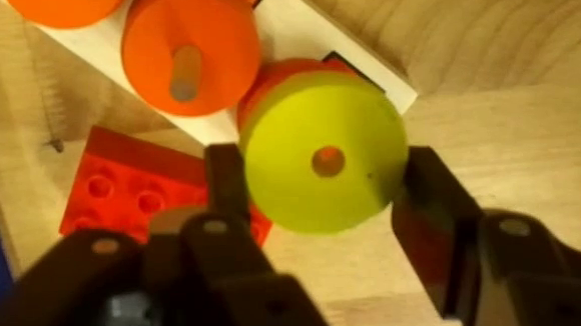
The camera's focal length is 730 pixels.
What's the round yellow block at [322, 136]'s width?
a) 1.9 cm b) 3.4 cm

b) 3.4 cm

